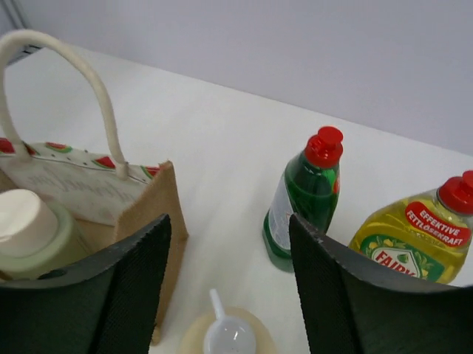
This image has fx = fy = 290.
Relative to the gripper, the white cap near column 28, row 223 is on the left.
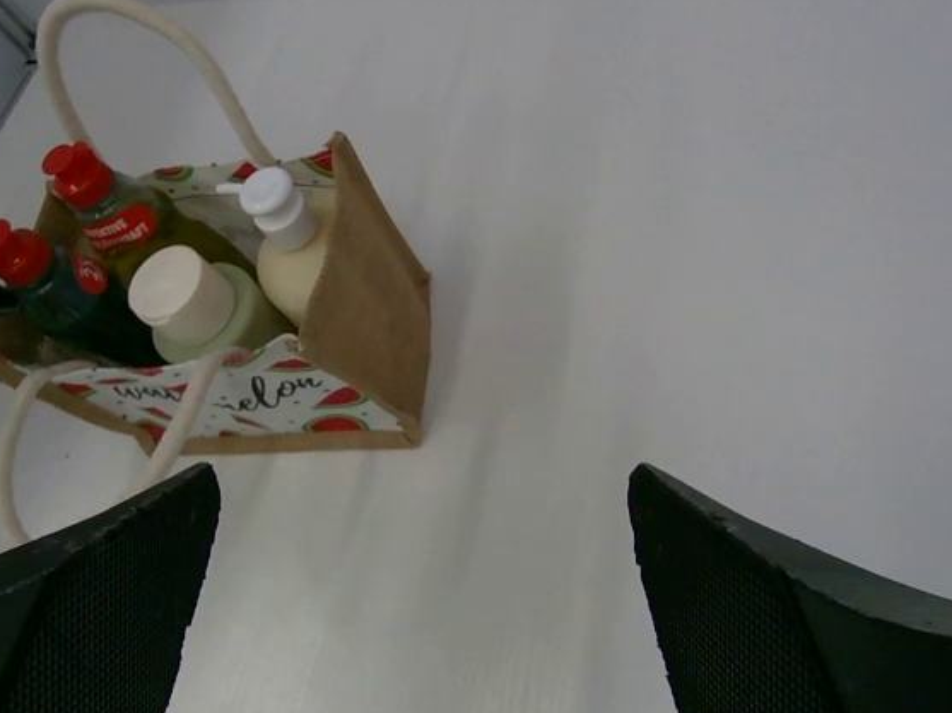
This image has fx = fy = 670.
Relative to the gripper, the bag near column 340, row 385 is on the left.
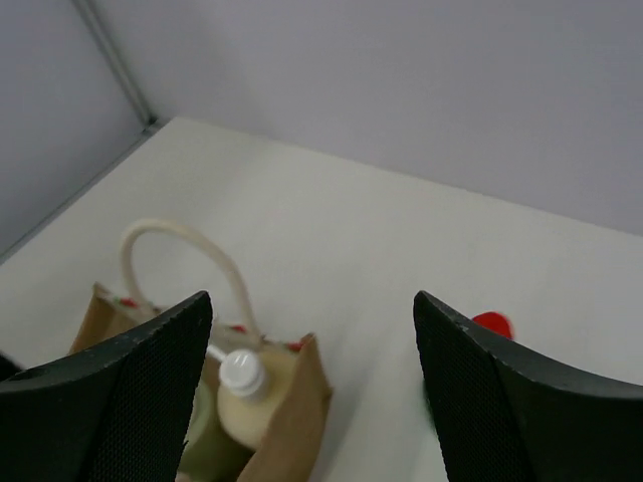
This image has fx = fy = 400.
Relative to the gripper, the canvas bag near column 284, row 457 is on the left.
